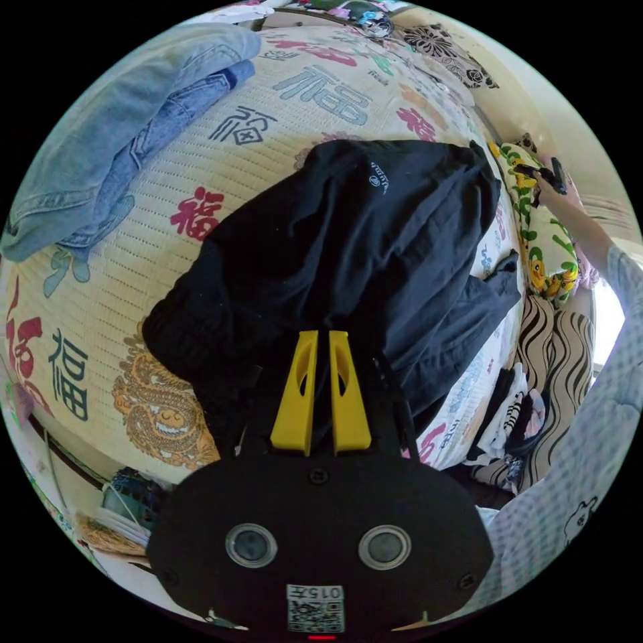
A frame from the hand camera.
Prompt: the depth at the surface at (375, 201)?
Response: ~15.8cm

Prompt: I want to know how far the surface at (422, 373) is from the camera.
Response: ~23.9cm

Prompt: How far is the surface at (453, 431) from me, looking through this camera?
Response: ~35.7cm

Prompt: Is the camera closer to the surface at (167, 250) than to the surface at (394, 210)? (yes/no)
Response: yes

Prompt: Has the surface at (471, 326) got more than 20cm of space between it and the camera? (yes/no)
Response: yes

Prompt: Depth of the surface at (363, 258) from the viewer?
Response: ~16.5cm

